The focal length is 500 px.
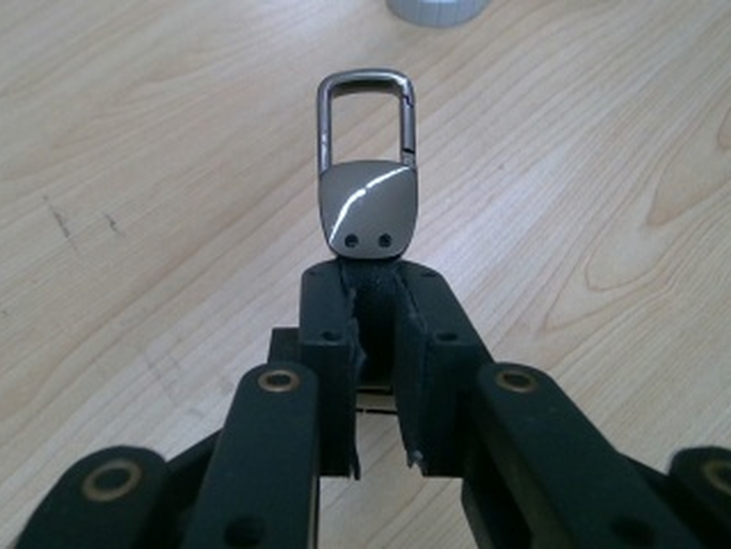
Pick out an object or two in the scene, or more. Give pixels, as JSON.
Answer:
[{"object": "metal key-ring clip", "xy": [366, 172]}]

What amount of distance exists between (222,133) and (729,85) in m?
0.253

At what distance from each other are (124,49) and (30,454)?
220mm

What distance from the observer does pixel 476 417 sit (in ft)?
0.245

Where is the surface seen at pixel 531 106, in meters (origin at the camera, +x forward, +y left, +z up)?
(0.257, -0.082, 0.084)

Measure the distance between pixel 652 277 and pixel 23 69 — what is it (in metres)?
0.344

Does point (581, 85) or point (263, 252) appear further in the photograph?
point (581, 85)

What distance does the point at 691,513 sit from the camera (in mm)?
59

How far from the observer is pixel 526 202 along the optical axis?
0.236m

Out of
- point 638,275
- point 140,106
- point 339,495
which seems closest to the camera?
point 339,495

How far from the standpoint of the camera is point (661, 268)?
0.735 ft

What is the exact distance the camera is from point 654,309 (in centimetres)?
21.7

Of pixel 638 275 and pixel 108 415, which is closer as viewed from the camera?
pixel 108 415

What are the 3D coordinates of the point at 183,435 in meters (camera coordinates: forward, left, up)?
(0.195, 0.074, -0.066)

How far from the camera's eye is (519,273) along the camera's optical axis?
22.3cm

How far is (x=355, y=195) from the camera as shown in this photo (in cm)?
11.2

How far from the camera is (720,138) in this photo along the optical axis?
249 millimetres

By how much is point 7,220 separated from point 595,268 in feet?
0.915
